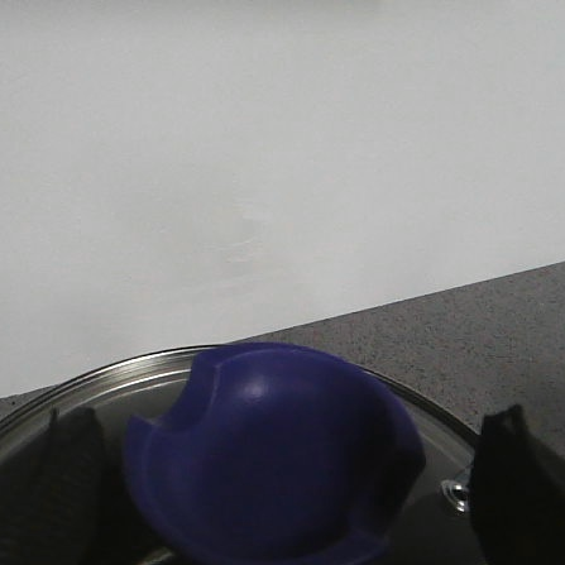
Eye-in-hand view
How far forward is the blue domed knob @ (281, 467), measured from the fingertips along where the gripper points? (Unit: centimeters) 1.4
